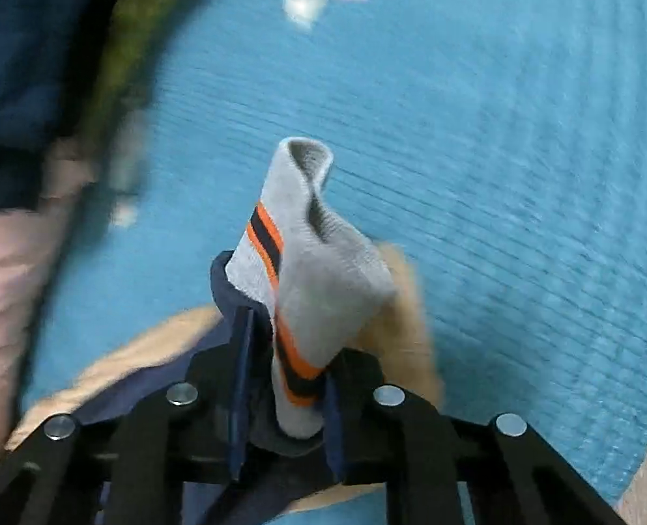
> Measure the straight-line distance from the point at x=527, y=79 to the point at x=502, y=175.
Options: 114 millimetres | 201 millimetres | 37 millimetres | 65 millimetres
65 millimetres
> Quick check: how far is the point at x=285, y=66 from the point at x=247, y=91?
Options: 19 millimetres | 41 millimetres | 86 millimetres | 180 millimetres
41 millimetres
> Estimate the camera's range to the point at x=247, y=91.
Options: 621 millimetres | 159 millimetres | 81 millimetres | 314 millimetres
314 millimetres
